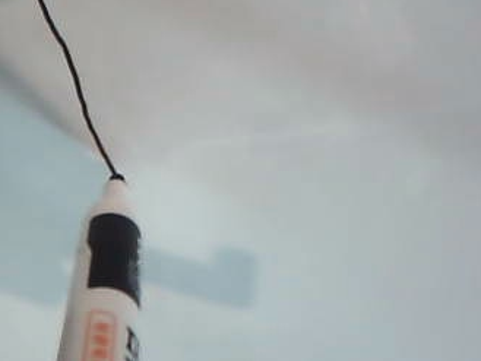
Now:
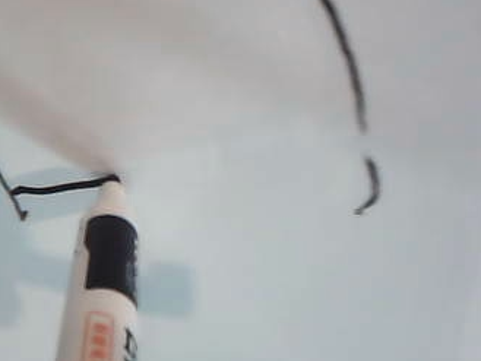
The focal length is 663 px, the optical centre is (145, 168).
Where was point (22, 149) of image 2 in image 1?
[126, 117]
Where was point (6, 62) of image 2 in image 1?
[116, 20]
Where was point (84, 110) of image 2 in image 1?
[201, 75]
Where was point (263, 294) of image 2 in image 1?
[399, 290]
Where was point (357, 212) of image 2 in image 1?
out of view
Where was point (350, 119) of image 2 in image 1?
out of view
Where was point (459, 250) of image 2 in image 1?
out of view
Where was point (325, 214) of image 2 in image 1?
out of view
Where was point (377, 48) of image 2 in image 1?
out of view
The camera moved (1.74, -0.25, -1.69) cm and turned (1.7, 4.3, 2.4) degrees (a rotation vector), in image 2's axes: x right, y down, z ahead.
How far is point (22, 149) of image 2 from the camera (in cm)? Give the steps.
Same point in image 1: (126, 117)
Lens distortion: small
Corrected for the turn = (126, 117) rotated by (-1.7, -4.3, -2.4) degrees = (74, 138)
Shift in x = 74 - 22 = 52 px
Pixels from centre = 74 - 145 = -71 px
Depth = (focal length * move right - pixels from centre * move ahead) / shift = (663 * 1.74 - (-71) * (-1.69)) / 52 = (1153.62 - 119.99) / 52 = 1033.63 / 52 = 19.9 cm
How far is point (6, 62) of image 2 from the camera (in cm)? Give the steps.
Same point in image 1: (116, 20)
Lens distortion: small
Corrected for the turn = (116, 20) rotated by (-1.7, -4.3, -2.4) degrees = (60, 42)
Shift in x = 60 - 6 = 54 px
Pixels from centre = 60 - 145 = -85 px
Depth = (focal length * move right - pixels from centre * move ahead) / shift = (663 * 1.74 - (-85) * (-1.69)) / 54 = (1153.62 - 143.65) / 54 = 1009.97 / 54 = 18.7 cm
